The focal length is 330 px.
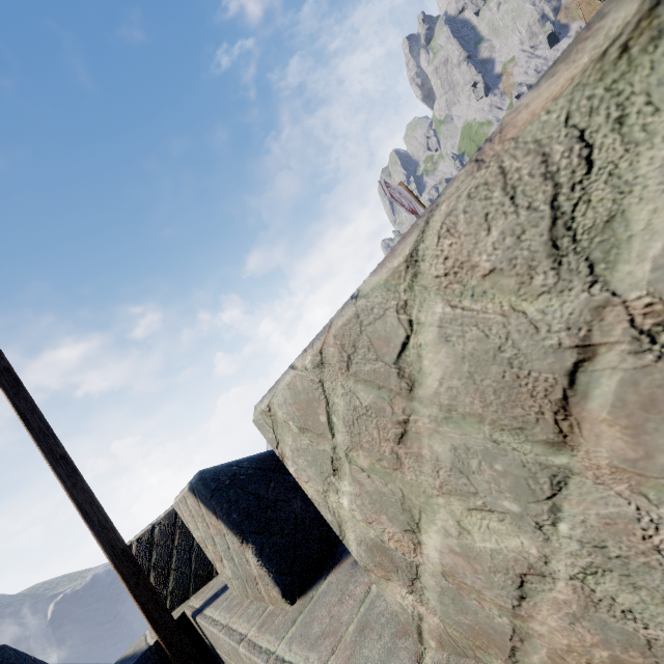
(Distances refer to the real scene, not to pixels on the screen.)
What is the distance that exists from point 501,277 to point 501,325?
3.0 inches

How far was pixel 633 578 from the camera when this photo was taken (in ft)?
1.83

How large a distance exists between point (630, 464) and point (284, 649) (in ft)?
6.42

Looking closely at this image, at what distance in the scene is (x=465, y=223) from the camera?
497 mm

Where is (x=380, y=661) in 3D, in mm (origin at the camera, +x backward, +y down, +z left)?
(-1189, 1180, -173)

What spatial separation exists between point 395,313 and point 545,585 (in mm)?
640

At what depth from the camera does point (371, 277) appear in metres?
0.68

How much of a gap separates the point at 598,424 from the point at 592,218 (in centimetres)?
30

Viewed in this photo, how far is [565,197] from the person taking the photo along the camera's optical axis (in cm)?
41

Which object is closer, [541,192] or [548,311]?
[541,192]

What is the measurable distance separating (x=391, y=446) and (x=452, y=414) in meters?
0.21

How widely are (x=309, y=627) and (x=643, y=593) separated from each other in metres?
1.67

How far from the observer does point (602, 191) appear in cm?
39

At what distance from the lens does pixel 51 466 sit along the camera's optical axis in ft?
11.1

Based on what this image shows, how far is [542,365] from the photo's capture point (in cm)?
51

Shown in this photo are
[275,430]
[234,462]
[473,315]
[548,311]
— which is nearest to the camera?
[548,311]

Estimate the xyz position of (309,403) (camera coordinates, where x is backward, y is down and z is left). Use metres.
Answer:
(-0.95, 0.20, 0.06)

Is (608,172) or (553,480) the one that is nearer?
(608,172)

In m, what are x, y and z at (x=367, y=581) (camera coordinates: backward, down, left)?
(-1.67, 1.25, -0.18)

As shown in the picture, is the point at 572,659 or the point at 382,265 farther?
the point at 572,659

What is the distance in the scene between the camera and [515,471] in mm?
617

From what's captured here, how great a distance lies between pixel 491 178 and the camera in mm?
453

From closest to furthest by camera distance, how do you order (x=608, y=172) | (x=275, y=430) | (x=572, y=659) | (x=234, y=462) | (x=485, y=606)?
1. (x=608, y=172)
2. (x=572, y=659)
3. (x=485, y=606)
4. (x=275, y=430)
5. (x=234, y=462)
